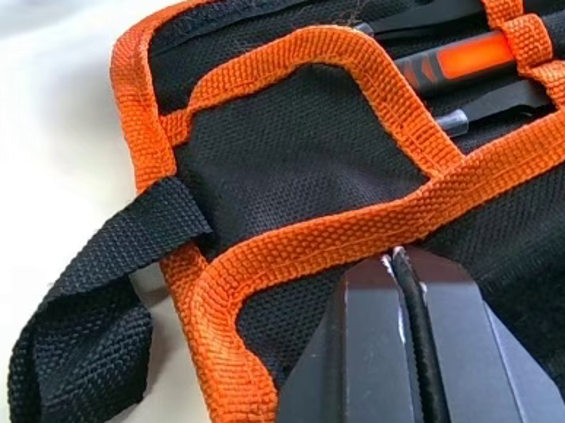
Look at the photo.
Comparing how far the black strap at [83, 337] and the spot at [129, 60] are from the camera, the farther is the spot at [129, 60].
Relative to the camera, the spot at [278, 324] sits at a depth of 10.4 cm.
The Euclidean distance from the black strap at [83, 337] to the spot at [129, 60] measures 7.2 cm.
